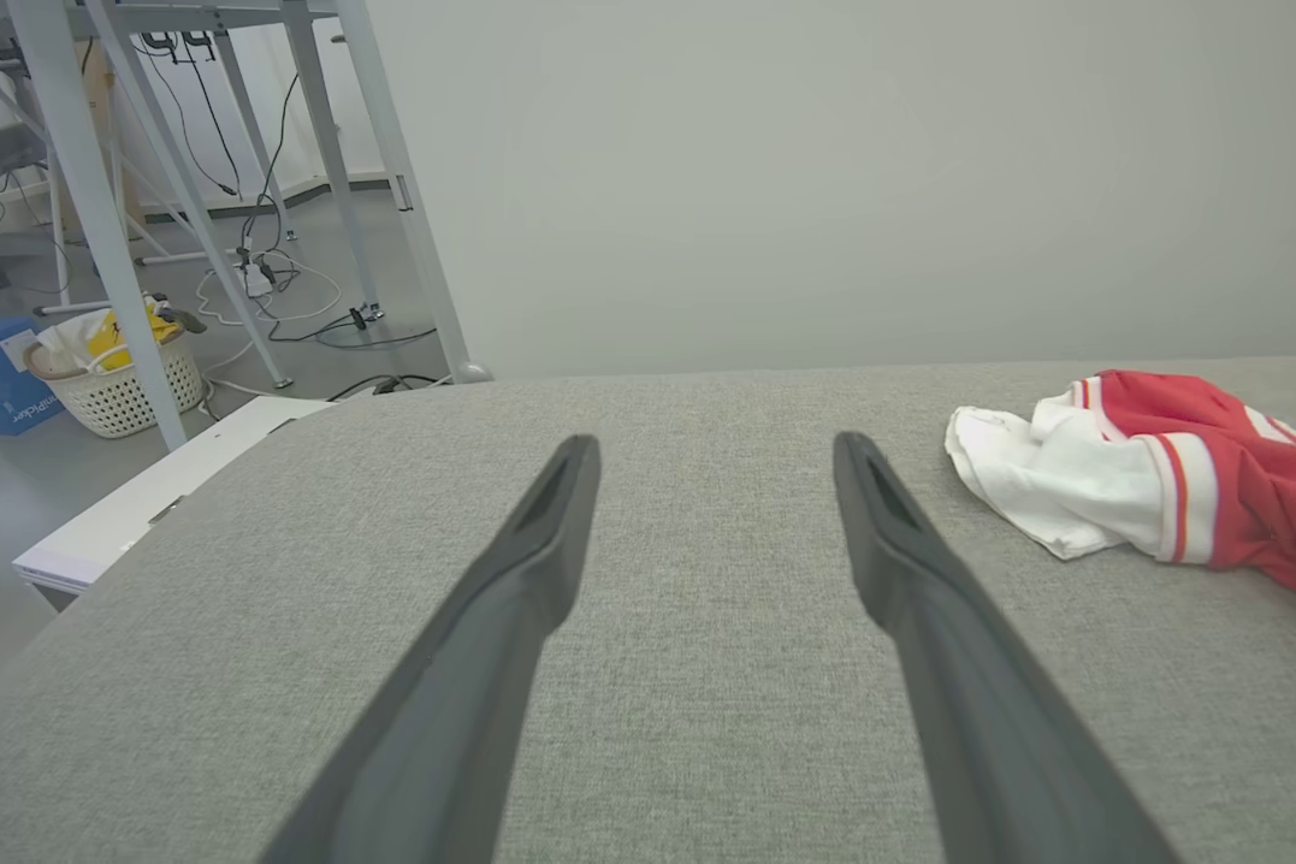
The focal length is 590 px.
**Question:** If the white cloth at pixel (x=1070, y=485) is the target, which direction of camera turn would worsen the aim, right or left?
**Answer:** left

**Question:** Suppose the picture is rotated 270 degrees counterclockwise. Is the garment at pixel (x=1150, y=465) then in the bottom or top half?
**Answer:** bottom

